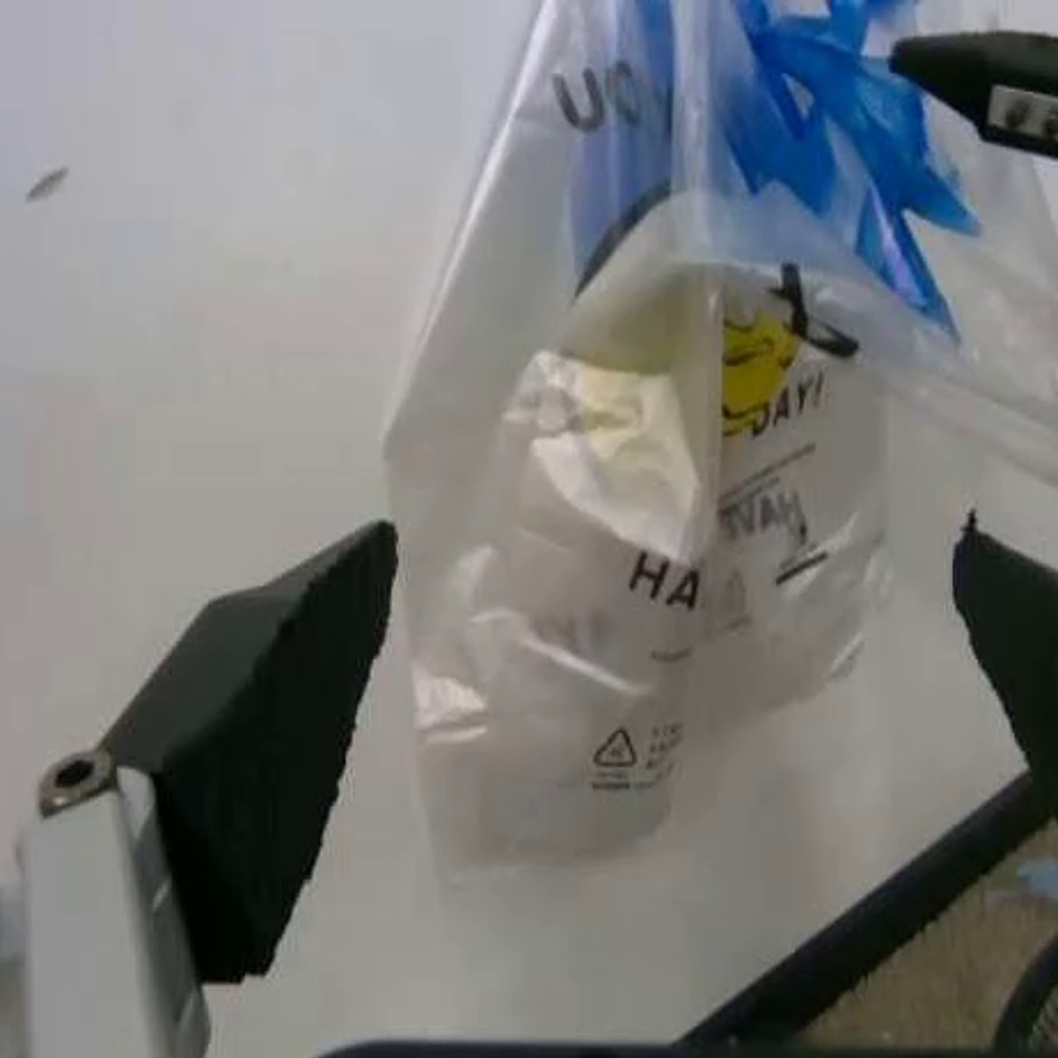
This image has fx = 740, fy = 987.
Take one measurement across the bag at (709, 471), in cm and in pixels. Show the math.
True size ≈ 31.6 cm
Opposite edges: (493, 150), (844, 670)
Apparent size = √((844 − 493)² + (670 − 150)²) = 627 px
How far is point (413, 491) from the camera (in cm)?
30.3
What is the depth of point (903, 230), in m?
0.282
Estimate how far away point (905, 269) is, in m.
0.282
